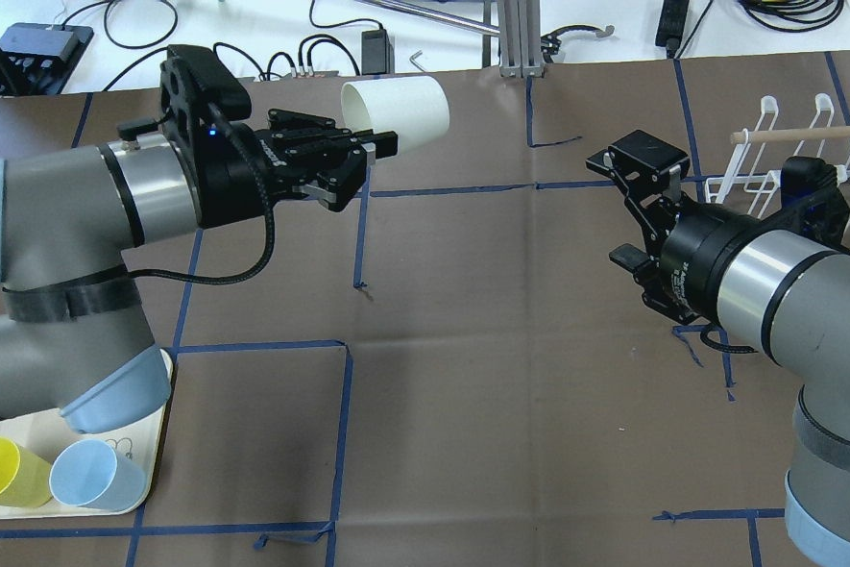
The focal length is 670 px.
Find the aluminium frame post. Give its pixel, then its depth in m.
(520, 20), 0.970 m
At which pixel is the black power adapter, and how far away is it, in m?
(377, 50), 1.208 m
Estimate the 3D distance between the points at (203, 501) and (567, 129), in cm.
72.4
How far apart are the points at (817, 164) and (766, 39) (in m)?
0.866
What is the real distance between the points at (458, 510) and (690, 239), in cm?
47.6
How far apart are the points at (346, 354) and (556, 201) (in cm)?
36.9
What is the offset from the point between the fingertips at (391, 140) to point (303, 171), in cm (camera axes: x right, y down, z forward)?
-5.6, 4.8, -7.5
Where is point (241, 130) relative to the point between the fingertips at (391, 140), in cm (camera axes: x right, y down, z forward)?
-9.7, 2.2, -9.7
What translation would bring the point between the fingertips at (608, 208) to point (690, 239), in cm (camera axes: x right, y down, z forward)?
3.7, 4.7, -12.8
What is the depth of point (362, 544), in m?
0.782
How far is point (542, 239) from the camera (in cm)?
94.7
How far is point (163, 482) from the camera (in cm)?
83.0
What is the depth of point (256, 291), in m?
0.940
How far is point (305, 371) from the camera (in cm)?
88.2
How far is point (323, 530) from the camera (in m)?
0.796
